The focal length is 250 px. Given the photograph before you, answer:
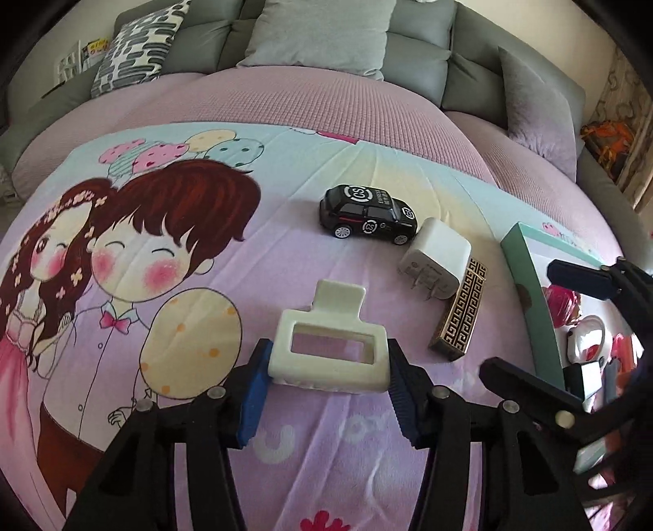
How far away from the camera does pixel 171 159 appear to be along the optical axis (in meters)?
0.191

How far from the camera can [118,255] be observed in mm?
131

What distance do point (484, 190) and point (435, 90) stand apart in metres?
0.655

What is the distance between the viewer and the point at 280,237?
16.0 cm

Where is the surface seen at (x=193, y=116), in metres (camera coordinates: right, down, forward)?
(-0.204, -0.255, 0.286)

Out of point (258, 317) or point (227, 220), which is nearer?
point (258, 317)

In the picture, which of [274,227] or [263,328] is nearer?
[263,328]

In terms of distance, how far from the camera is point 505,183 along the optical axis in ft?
1.195

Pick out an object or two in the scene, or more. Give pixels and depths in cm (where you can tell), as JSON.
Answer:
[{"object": "cartoon blanket", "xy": [286, 253], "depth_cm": 15.4}, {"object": "white hair clip", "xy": [329, 353]}]

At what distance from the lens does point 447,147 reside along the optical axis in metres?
0.335

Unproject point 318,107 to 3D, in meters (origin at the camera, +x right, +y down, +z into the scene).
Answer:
(-0.011, -0.272, 0.324)

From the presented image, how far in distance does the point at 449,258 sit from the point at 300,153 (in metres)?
0.168

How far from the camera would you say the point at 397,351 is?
104 millimetres

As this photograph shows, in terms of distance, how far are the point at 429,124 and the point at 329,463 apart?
20.02 inches

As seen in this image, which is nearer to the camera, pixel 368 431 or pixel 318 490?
pixel 318 490

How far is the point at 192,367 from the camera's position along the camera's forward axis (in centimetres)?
11.1

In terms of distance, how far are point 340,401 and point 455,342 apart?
0.073 m

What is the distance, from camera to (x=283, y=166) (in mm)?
202
